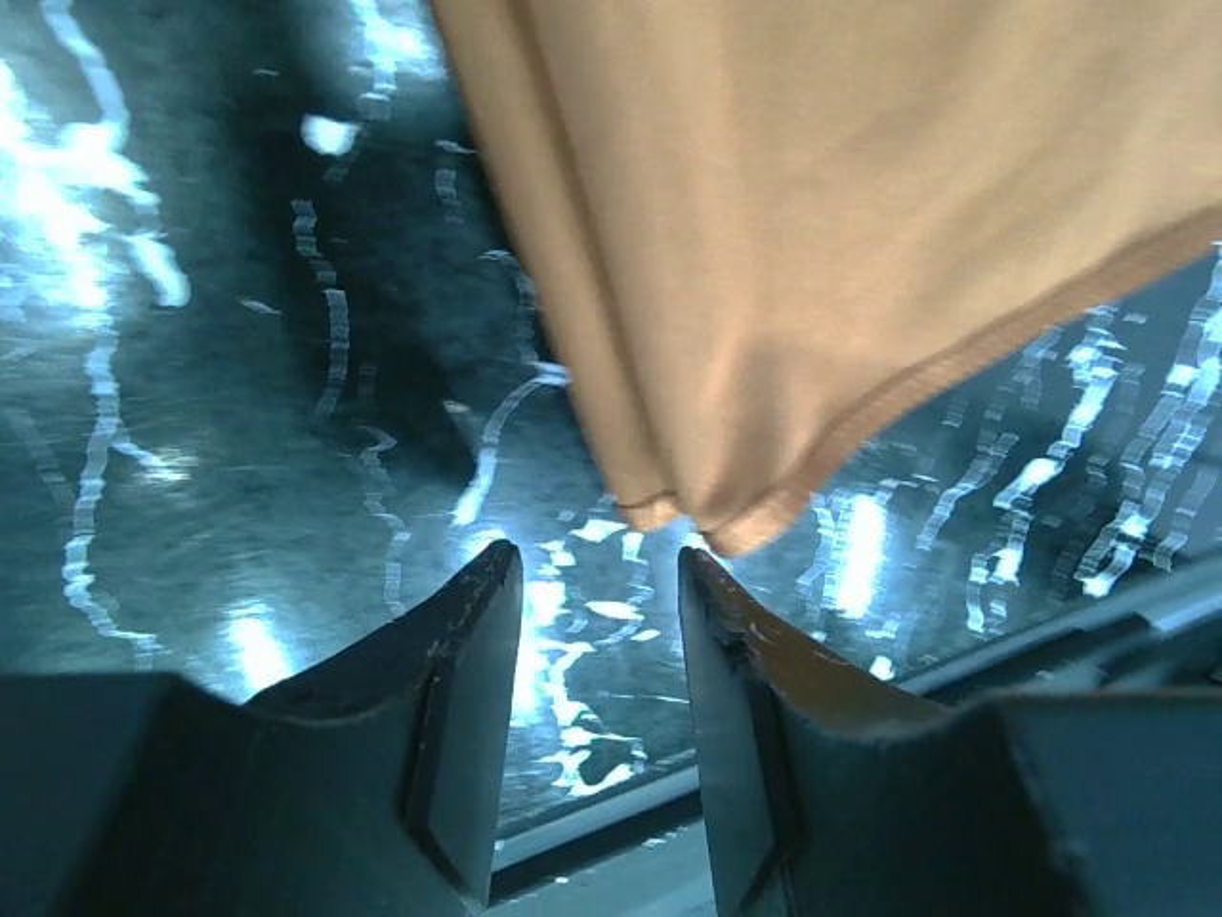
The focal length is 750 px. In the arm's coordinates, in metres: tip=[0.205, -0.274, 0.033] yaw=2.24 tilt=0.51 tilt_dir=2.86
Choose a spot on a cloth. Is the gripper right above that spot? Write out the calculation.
Cloth: at (791, 214)
Going straight down, the gripper lands at: (565, 502)
Gap right in the picture ≈ 0.046 m
Gap up in the picture ≈ 0.061 m
Picture right, in the arm's axes = (cos(yaw), sin(yaw)) = (cos(2.24), sin(2.24)) = (-0.620, 0.784)
Picture up, in the arm's axes = (-sin(yaw), cos(yaw)) = (-0.784, -0.620)
Move = gap right × picture right + gap up × picture up = 0.046 × (-0.620, 0.784) + 0.061 × (-0.784, -0.620) = (-0.076, -0.002) m
New position = tip + move = (0.205, -0.274) + (-0.076, -0.002) = (0.129, -0.276) m
Length of the move = √((-0.076)² + (-0.002)²) = 0.076 m
Lined up (within 0.02 m)? 0.076 ≥ 0.02, so no
